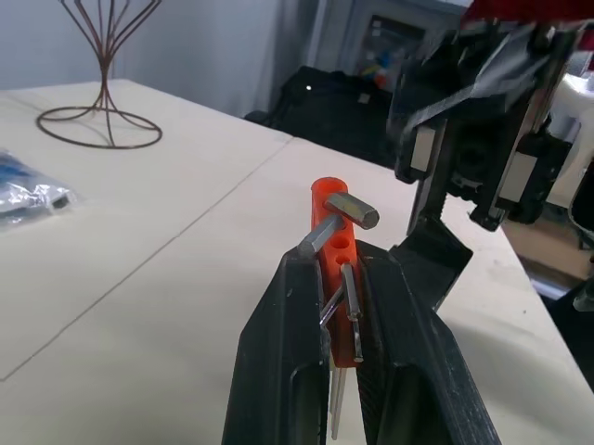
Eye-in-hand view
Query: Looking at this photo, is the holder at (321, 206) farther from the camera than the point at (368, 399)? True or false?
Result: True
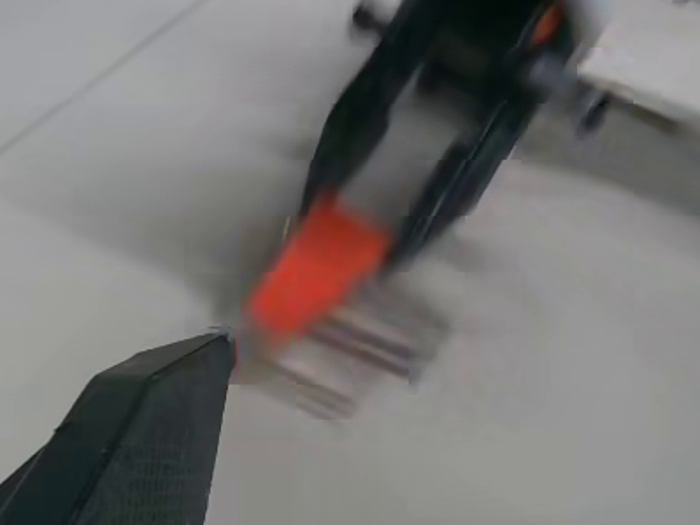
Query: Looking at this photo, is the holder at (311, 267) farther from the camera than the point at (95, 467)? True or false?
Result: True
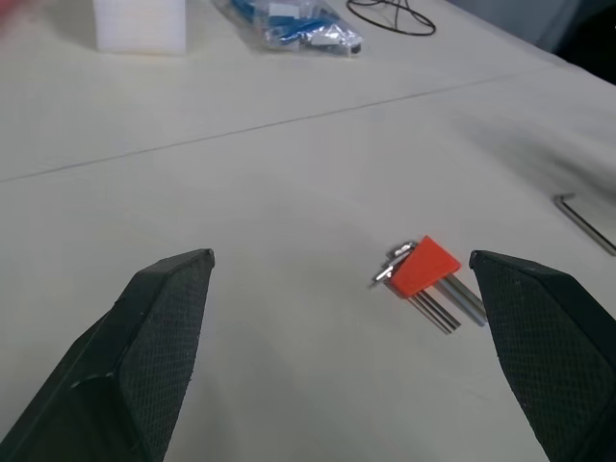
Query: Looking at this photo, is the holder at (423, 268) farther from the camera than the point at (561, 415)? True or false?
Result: True
